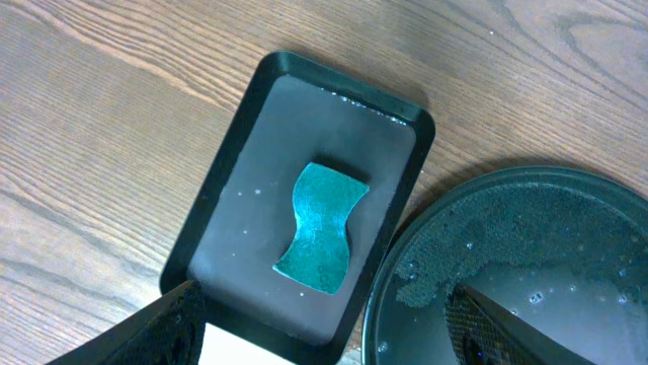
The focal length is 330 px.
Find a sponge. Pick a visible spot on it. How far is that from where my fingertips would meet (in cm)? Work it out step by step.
Where the fingertips would meet: at (322, 299), depth ≈ 9.5 cm
Sponge: at (327, 193), depth ≈ 32.5 cm
Ahead = object depth - fingertip depth = 32.5 - 9.5 = 23.0 cm
Right of the fingertips ≈ 0.2 cm
Down from the fingertips ≈ -2.4 cm
Total distance = sqrt(ahead^2 + right^2 + down^2) = sqrt(23.0^2 + 0.2^2 + (-2.4)^2) = 23.1 cm
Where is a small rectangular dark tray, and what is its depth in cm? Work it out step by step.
Position in the image: (314, 117)
Edges: (241, 337), (354, 79)
Apparent size = sqrt((354 - 241)^2 + (337 - 79)^2) = 282 px
Real size ≈ 27.8 cm
Depth = focal length * real size / apparent size = 330 * 27.8 / 282 = 32.5 cm
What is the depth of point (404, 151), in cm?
35.7
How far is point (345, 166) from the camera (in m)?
0.356
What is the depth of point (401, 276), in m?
0.343
